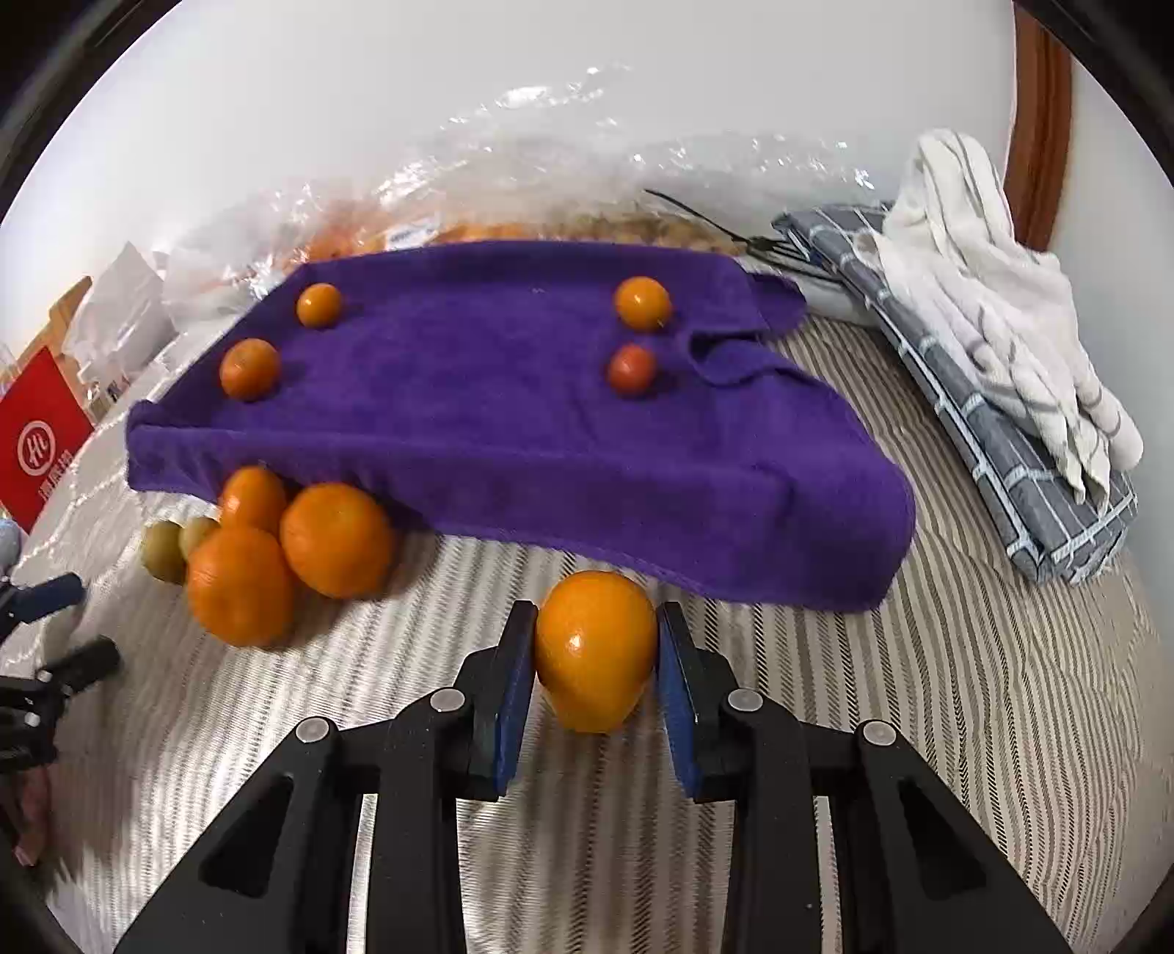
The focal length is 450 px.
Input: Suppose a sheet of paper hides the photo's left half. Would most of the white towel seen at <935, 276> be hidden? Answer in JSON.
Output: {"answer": "no"}
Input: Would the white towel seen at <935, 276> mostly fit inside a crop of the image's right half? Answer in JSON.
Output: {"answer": "yes"}
